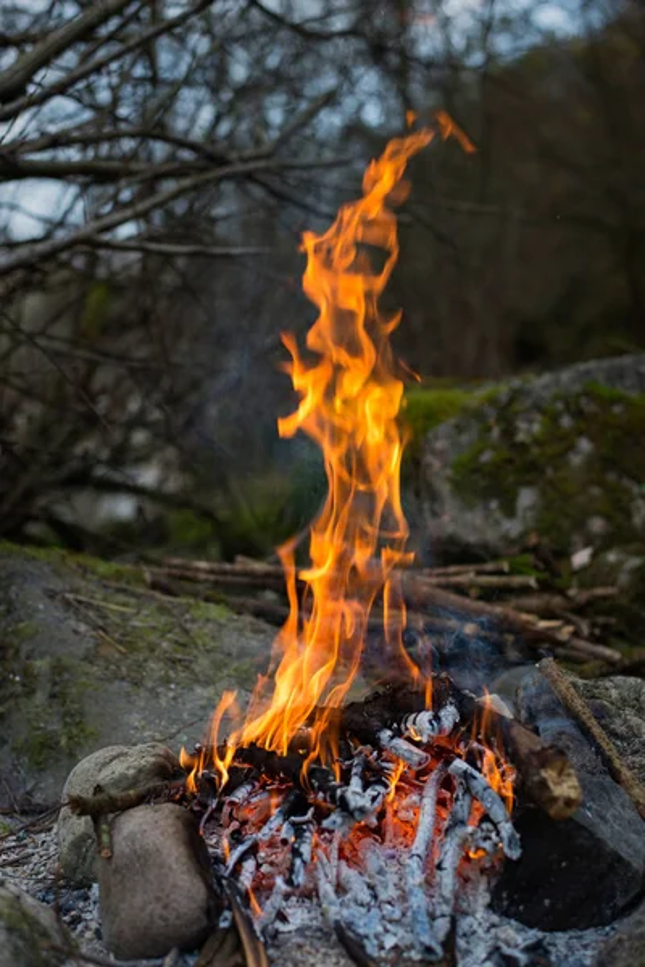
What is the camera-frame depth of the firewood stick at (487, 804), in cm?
249.4
